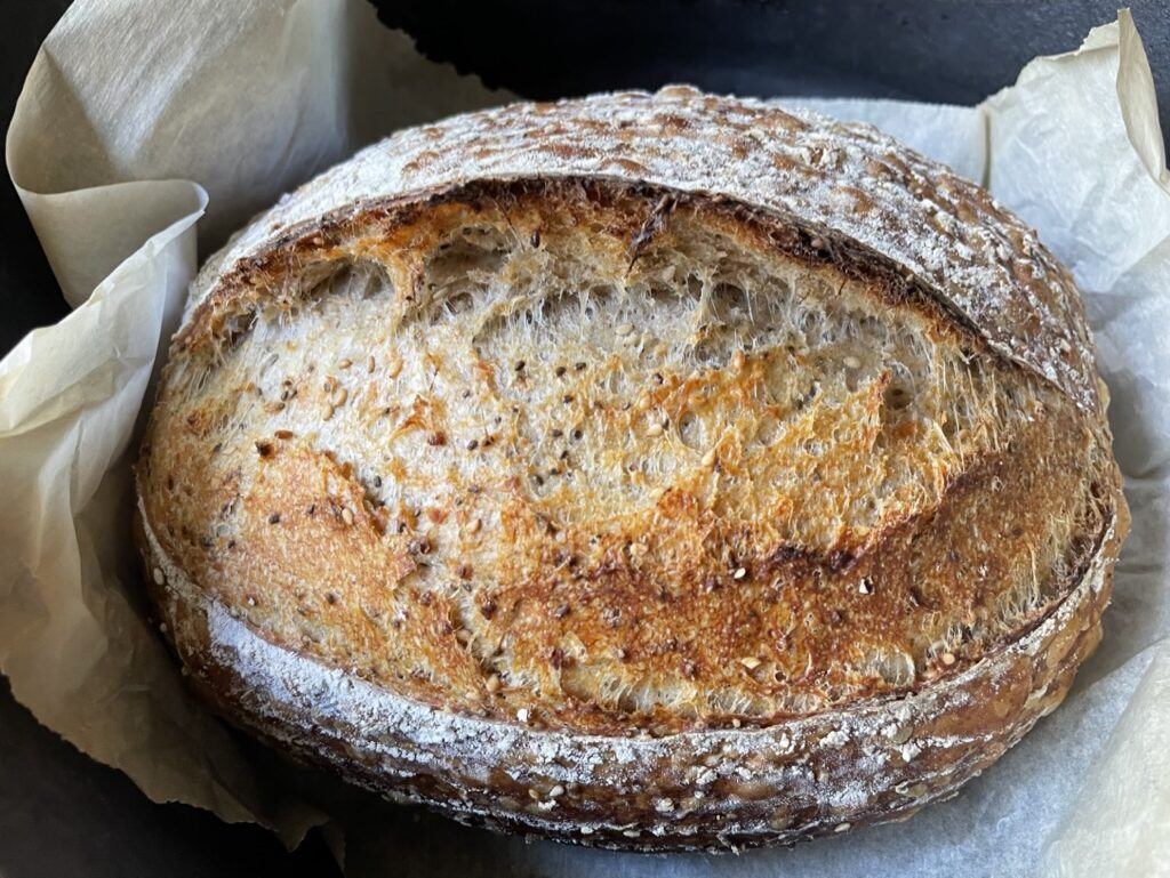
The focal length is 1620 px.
Does the loaf of bread at column 635, row 474 fall at a range of less than 20 cm from the camera? (yes/no)
Answer: no
How far is point column 984, row 650 from me, looking through this camera? In cm, please. Round it.
Answer: ~40 cm
What's the depth of point column 798, row 363 in this frame? In cm, please. Round it.
Answer: ~41 cm
Camera-to-point column 573, row 400 range? In cm, please. Round it.
Answer: ~40 cm
